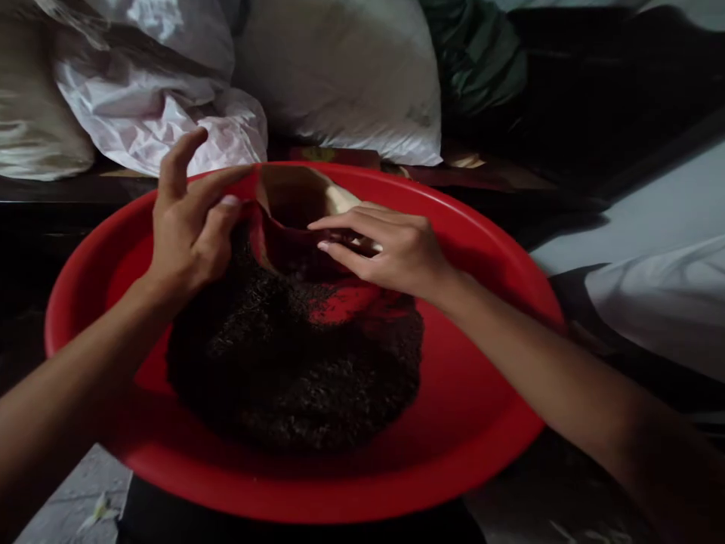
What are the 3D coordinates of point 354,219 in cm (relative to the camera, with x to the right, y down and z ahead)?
(-0.7, -5.6, 19.5)

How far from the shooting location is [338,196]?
0.876 feet

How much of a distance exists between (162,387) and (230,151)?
57.5 cm

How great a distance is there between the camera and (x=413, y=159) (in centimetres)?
79.5

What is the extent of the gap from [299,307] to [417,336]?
0.244 meters

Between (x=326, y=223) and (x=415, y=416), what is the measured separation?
0.314 meters

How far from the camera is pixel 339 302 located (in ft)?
1.690

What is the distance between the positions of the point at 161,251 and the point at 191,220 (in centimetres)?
4.4

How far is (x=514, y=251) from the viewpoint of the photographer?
17.08 inches

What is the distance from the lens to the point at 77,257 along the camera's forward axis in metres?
0.219

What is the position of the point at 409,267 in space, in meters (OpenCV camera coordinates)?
(0.037, -0.005, 0.214)

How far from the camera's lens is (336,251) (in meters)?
0.225

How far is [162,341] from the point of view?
0.311 metres

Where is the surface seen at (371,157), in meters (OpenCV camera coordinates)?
(0.022, -0.440, 0.717)

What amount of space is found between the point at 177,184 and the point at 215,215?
50mm

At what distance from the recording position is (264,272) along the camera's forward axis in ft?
1.548

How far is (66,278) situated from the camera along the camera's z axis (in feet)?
0.684
